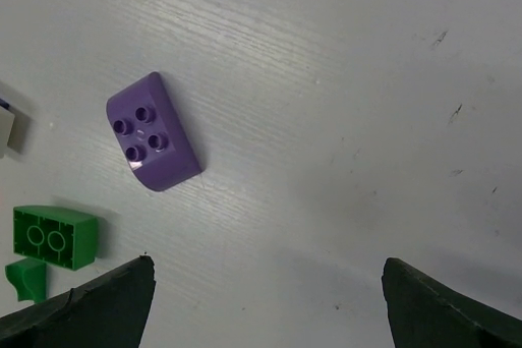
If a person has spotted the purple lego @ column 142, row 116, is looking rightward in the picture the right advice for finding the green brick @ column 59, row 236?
no
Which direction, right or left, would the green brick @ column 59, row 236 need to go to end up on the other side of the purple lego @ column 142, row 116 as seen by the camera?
right
